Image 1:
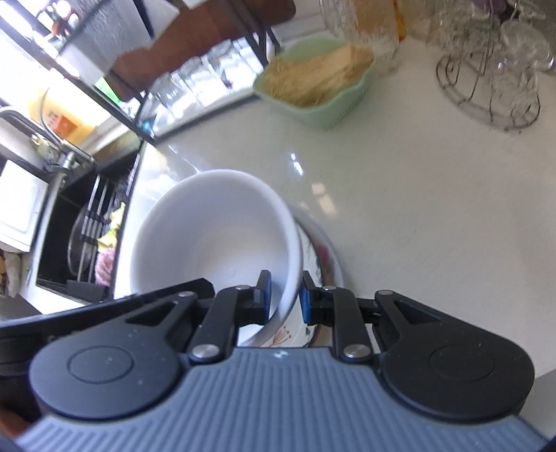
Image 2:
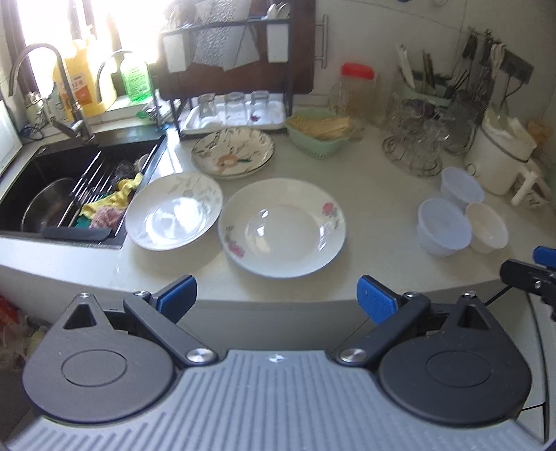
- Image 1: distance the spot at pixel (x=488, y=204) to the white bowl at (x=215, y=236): 26.5 centimeters
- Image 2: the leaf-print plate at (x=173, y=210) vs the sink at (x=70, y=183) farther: The sink
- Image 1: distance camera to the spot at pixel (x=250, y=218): 16.2 centimeters
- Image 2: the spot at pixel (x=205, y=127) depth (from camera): 66.2 centimeters
